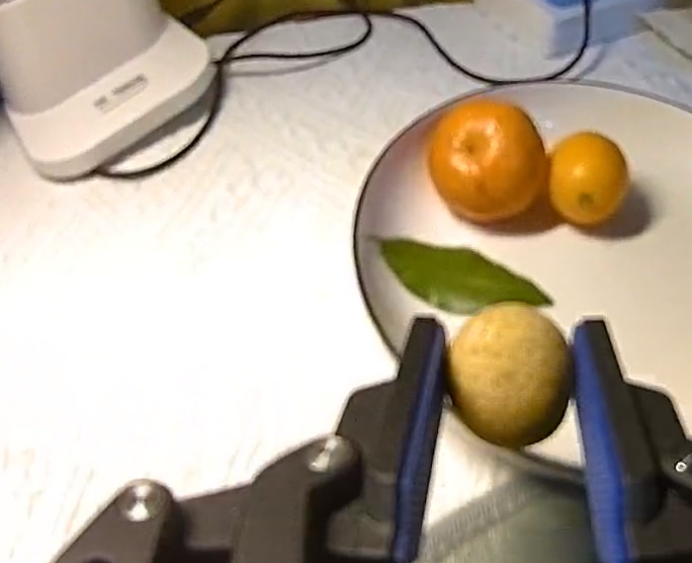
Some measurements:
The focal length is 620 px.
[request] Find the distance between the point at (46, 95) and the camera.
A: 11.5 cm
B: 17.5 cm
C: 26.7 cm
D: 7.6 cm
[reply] C
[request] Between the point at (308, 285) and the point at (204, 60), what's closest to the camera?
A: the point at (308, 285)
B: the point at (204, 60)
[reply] A
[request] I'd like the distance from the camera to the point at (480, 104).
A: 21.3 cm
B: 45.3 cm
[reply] A
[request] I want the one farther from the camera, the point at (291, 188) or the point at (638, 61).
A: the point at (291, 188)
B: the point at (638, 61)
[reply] B
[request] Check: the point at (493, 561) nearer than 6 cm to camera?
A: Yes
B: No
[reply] B
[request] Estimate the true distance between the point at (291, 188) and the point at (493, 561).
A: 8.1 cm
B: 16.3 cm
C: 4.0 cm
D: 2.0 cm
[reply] B
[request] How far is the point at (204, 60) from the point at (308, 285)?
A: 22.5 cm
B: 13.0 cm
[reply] B
